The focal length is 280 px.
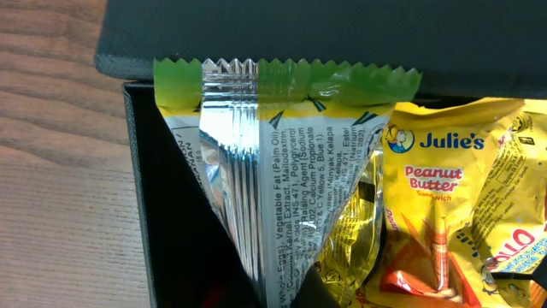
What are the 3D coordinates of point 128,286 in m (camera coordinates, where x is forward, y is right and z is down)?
(0.186, -0.099, 0.089)

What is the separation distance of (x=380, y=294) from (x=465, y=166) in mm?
74

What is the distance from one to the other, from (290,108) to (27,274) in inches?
8.81

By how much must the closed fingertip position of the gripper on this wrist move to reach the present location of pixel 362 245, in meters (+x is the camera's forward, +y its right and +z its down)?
(0.043, 0.045, 0.011)

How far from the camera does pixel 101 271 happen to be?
0.598ft

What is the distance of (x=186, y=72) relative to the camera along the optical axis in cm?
6.6

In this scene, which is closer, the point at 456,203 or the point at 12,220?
the point at 456,203

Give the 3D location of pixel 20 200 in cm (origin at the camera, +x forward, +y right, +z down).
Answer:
(16.7, -15.5, 2.8)

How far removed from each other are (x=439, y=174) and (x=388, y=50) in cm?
7.2

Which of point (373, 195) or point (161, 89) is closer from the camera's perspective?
point (161, 89)

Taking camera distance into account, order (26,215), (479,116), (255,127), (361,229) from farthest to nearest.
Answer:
(26,215), (361,229), (479,116), (255,127)

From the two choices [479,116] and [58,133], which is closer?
[479,116]

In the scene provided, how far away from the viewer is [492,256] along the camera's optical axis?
140mm

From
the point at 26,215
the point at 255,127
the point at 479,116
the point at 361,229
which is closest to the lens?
the point at 255,127

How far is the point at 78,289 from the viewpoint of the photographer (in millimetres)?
187

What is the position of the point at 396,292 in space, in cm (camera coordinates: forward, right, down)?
(13.9, 6.1, 6.9)

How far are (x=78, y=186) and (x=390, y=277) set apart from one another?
18.2 cm

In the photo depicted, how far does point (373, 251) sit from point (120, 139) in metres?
0.15

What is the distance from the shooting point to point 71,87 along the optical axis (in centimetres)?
14.6

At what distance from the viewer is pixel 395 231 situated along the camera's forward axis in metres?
0.14

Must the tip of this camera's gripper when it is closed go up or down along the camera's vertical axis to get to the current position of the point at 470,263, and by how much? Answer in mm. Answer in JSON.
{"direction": "down", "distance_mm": 19}

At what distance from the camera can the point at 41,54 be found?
141mm

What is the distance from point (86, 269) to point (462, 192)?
0.22 m

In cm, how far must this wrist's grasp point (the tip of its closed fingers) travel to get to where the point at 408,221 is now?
7.5

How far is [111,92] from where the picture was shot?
147mm

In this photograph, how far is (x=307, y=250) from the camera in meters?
0.07

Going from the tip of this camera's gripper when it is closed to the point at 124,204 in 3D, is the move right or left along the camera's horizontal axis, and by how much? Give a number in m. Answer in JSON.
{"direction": "left", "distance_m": 0.091}
